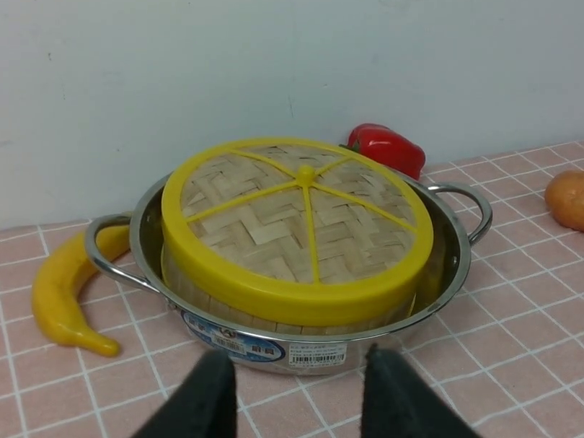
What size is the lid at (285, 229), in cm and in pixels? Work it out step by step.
True size ≈ 20.4 cm
Opposite edges: (163, 212), (430, 251)
Size in pixels = sqrt((430 - 163)^2 + (251 - 212)^2) = 270 px
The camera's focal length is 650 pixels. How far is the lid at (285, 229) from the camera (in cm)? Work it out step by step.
Depth = focal length * true size / size in pixels = 650 * 20.4 / 270 = 49.1 cm
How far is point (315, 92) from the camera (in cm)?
67.5
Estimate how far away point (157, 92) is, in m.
0.60
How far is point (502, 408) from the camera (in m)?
0.48
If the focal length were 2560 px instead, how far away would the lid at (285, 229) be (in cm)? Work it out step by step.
Depth = focal length * true size / size in pixels = 2560 * 20.4 / 270 = 193.4 cm
